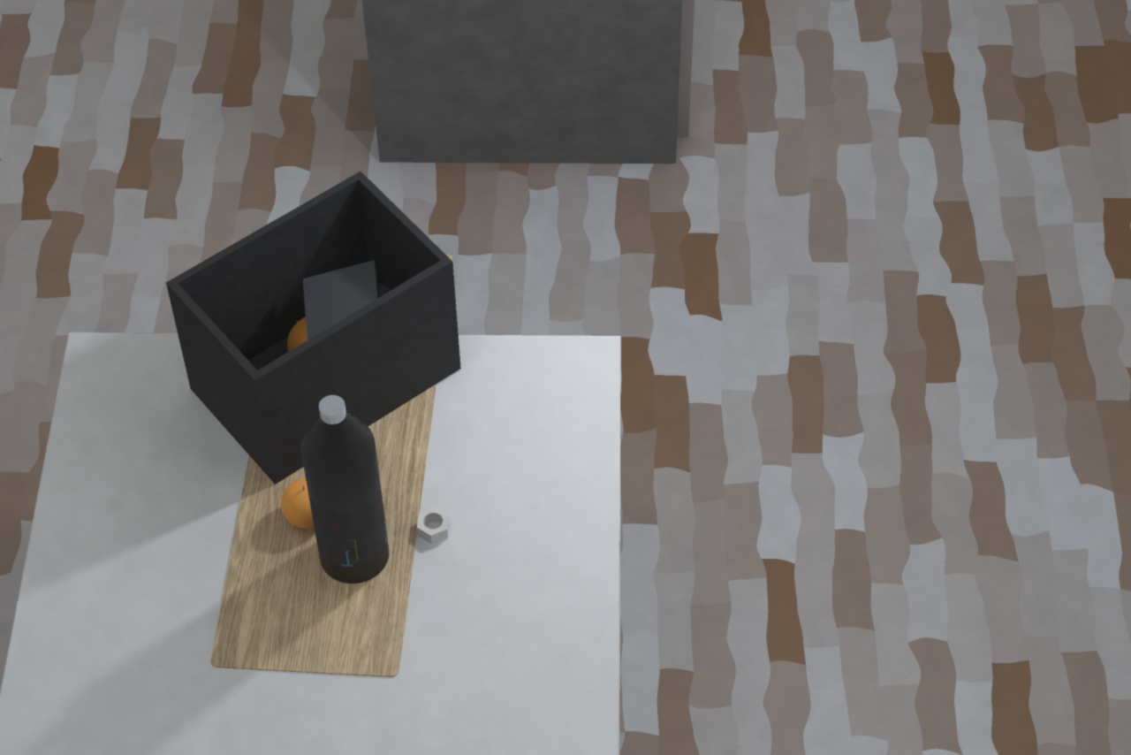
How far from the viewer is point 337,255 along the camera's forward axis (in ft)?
10.075

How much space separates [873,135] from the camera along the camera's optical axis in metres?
4.331

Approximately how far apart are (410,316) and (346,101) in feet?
5.121

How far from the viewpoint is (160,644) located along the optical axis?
2.827 metres

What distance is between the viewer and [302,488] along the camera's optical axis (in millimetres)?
2893

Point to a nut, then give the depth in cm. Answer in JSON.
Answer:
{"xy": [431, 517], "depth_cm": 292.6}

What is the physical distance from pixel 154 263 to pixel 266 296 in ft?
3.898

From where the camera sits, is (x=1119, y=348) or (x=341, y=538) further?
(x=1119, y=348)

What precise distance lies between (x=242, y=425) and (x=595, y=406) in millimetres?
464

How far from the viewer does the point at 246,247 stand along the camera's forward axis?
2933mm

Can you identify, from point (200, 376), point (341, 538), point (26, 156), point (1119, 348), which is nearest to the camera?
point (341, 538)

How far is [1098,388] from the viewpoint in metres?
3.961

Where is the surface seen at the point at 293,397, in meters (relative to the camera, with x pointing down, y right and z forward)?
(0.025, -0.338, 2.871)

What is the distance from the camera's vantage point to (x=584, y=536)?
291.8 cm

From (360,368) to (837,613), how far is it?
110.5cm

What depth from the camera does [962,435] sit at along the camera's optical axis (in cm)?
390.4

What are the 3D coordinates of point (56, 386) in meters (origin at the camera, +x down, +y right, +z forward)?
(0.016, -0.881, 3.989)

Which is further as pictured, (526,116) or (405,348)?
(526,116)
